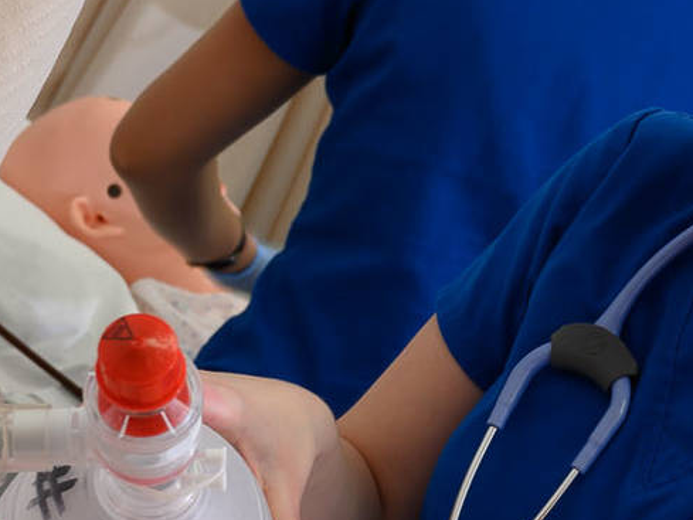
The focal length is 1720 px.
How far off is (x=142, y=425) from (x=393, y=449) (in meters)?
0.41

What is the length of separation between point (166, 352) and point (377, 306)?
0.73 meters

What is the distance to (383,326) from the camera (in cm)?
169

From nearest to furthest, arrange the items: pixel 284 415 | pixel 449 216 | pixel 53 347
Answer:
pixel 284 415 → pixel 449 216 → pixel 53 347

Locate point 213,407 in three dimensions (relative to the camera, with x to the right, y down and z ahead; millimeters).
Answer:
(-87, 99, 1190)

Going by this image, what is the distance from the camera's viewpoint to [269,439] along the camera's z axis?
1.23m

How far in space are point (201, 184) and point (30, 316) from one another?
450mm

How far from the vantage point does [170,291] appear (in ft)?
8.12

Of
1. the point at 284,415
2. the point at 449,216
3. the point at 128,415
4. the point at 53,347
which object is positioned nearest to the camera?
the point at 128,415

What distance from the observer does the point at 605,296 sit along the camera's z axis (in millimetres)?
1312

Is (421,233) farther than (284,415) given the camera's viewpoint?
Yes

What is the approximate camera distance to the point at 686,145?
1.33 metres

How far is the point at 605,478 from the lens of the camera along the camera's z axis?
1212 mm

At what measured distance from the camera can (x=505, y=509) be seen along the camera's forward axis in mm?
1239

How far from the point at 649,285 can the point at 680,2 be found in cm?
46

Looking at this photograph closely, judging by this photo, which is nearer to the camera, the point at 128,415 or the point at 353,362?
the point at 128,415

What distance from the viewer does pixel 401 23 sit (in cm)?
164

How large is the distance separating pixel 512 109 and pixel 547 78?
46 millimetres

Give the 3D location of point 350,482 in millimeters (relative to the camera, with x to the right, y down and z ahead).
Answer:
(5, 170, 1333)

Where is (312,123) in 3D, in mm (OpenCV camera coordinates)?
(-57, -245, 3138)

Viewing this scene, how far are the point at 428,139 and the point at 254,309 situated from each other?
255mm

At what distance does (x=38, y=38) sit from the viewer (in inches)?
59.4

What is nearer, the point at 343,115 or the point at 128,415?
the point at 128,415
